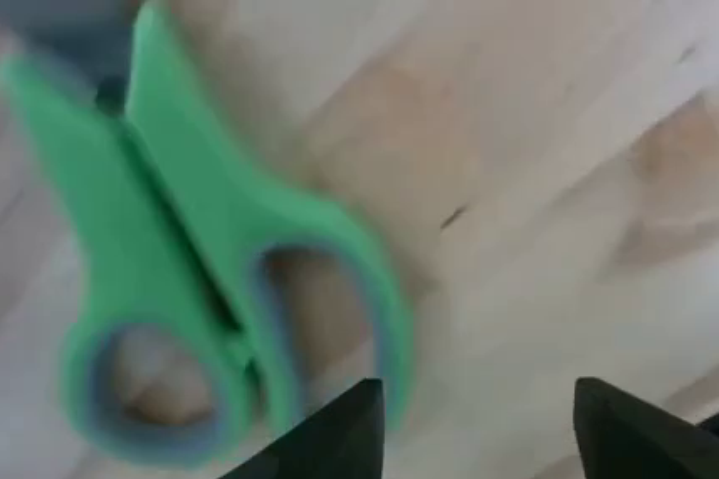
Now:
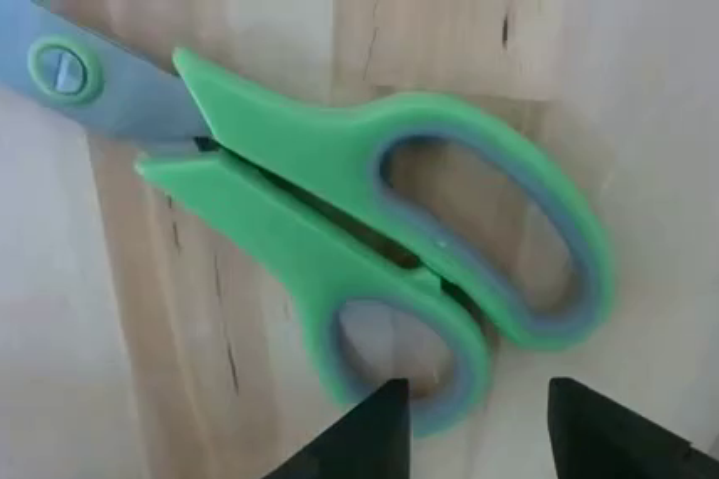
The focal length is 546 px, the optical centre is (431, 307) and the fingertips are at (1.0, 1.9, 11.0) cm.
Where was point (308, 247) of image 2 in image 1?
[143, 266]
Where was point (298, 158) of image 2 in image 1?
[201, 198]
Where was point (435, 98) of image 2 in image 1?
[358, 234]
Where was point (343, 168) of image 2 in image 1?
[235, 232]
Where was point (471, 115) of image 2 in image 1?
[374, 264]
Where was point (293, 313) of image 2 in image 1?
[75, 304]
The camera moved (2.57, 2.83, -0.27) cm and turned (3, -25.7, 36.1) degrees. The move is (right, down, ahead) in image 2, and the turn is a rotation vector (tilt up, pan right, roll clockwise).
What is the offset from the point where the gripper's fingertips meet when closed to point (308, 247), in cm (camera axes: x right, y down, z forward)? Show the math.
Same point in image 1: (143, 266)
Lens distortion: small
Corrected for the turn = (143, 266) rotated by (-3, 25.7, -36.1) degrees = (432, 384)
Shift in y = 384 - 247 = 137 px
Pixels from centre = 384 - 307 = 77 px
Depth = (focal length × move down - pixels from centre × move ahead) / shift = (546 × 2.83 - 77 × (-0.27)) / 137 = (1545.18 - (-20.79)) / 137 = 1565.97 / 137 = 11.4 cm
Right of the camera = (x - centre x) × depth / focal length = (308 - 431) × 11.4 / 546 = -2.6 cm
Down from the camera = (y - centre y) × depth / focal length = (247 - 307) × 11.4 / 546 = -1.3 cm
From the fingertips = (right, down, depth) - fingertips = (-2.6, -1.3, 11.4) - (1.0, 1.9, 11.0) = (-3.6, -3.2, 0.4) cm
Between the fingers? no
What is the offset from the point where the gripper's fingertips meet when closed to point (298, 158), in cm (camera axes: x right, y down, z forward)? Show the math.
Same point in image 1: (201, 198)
Lens distortion: small
Corrected for the turn = (201, 198) rotated by (-3, 25.7, -36.1) degrees = (435, 305)
Shift in y = 305 - 158 = 147 px
Pixels from centre = 305 - 307 = -2 px
Depth = (focal length × move down - pixels from centre × move ahead) / shift = (546 × 2.83 - (-2) × (-0.27)) / 147 = (1545.18 - 0.54) / 147 = 1544.64 / 147 = 10.5 cm
Right of the camera = (x - centre x) × depth / focal length = (298 - 431) × 10.5 / 546 = -2.6 cm
Down from the camera = (y - centre y) × depth / focal length = (158 - 307) × 10.5 / 546 = -2.9 cm
From the fingertips = (right, down, depth) - fingertips = (-2.6, -2.9, 10.5) - (1.0, 1.9, 11.0) = (-3.6, -4.8, -0.5) cm
Between the fingers? no
